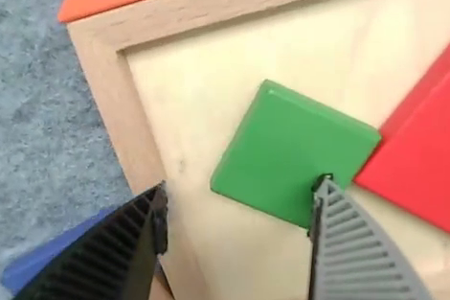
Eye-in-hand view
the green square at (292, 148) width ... 0.04 m
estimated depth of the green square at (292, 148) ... 0.12 m
